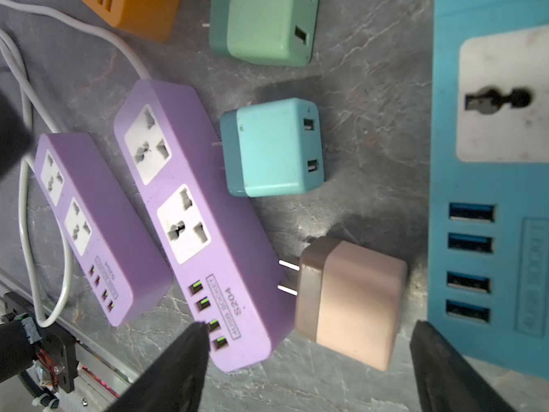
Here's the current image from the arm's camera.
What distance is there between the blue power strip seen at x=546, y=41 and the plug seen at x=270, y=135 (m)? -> 0.096 m
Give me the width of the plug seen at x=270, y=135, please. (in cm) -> 4.8 cm
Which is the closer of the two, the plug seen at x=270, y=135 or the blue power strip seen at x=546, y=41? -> The blue power strip
